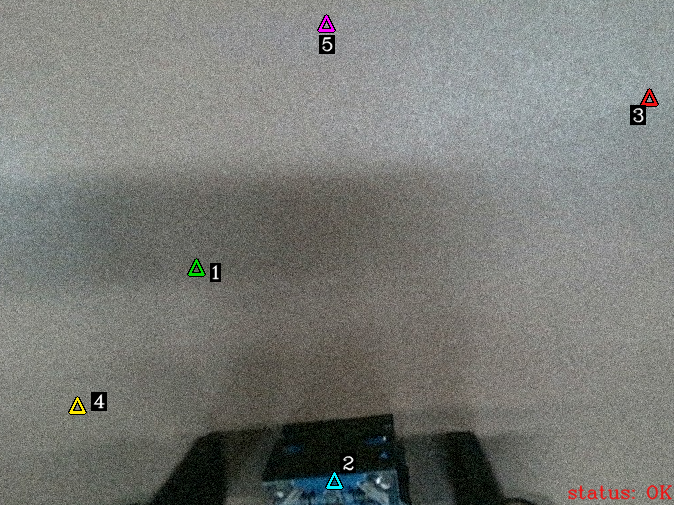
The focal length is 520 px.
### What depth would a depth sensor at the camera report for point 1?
about 13.9 centimetres

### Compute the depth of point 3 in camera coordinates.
about 12.2 centimetres

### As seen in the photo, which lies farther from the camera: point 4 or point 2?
point 4

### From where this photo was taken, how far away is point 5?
about 12.6 centimetres

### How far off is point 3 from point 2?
about 11.9 centimetres

